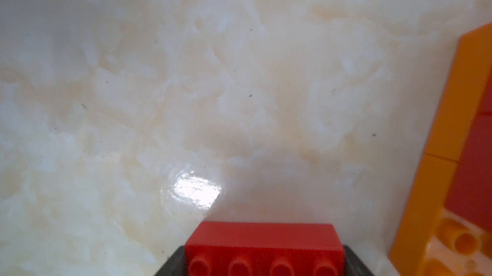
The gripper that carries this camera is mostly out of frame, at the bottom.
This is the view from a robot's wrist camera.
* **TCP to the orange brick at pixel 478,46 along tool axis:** 0.9 in
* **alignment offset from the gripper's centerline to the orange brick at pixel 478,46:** 3.1 in to the right / 3.2 in up
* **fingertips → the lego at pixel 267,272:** 0.7 in
